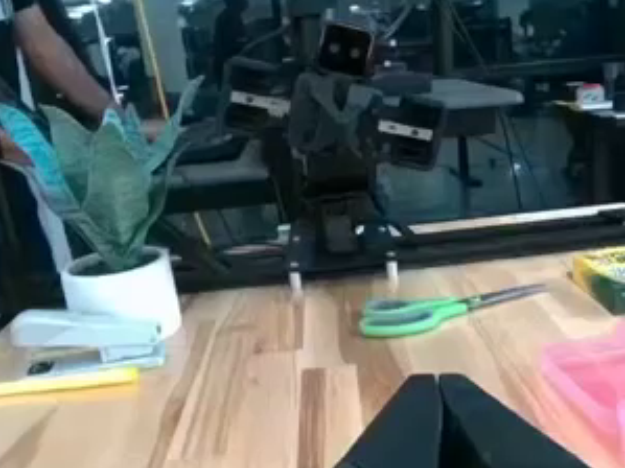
depth to the spot at pixel (237, 462) ... 0.431 meters
depth to the spot at pixel (375, 368) ... 0.530 meters
depth to the spot at pixel (371, 61) ... 0.591 meters
depth to the spot at pixel (226, 324) ... 0.658 meters
